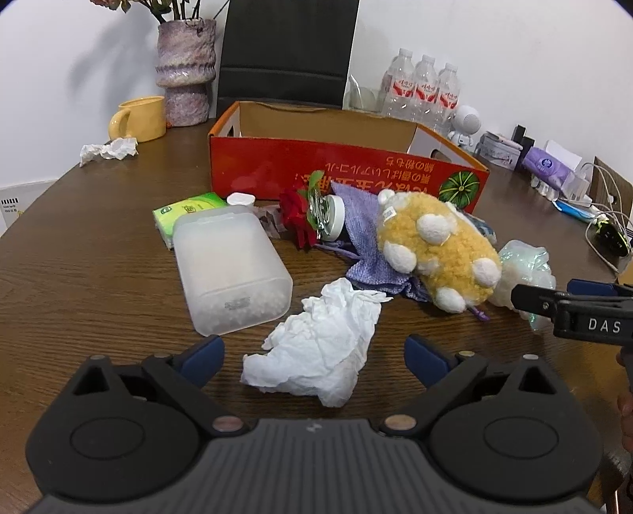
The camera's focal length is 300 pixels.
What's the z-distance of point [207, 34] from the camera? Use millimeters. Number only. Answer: 432
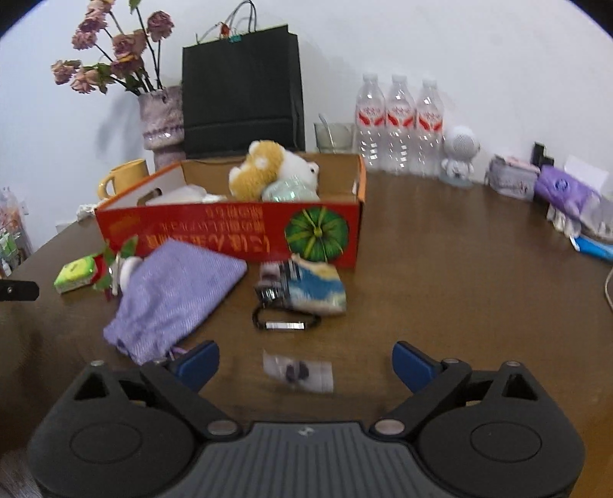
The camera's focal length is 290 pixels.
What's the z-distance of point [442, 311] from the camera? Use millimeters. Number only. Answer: 229
